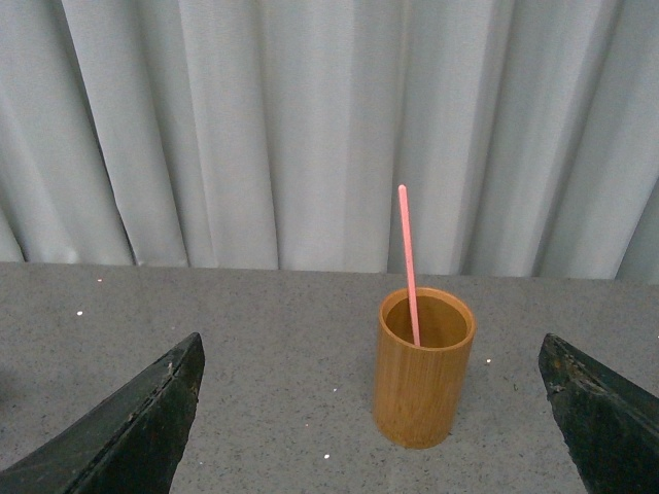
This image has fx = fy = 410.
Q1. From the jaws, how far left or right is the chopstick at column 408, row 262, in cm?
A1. Right 6 cm

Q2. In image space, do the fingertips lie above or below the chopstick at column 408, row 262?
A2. Below

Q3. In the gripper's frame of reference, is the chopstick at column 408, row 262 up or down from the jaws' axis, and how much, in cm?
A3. Down 13 cm

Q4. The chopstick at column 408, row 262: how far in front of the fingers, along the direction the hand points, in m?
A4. Approx. 0.24 m

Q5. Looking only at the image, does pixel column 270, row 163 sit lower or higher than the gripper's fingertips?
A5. Higher

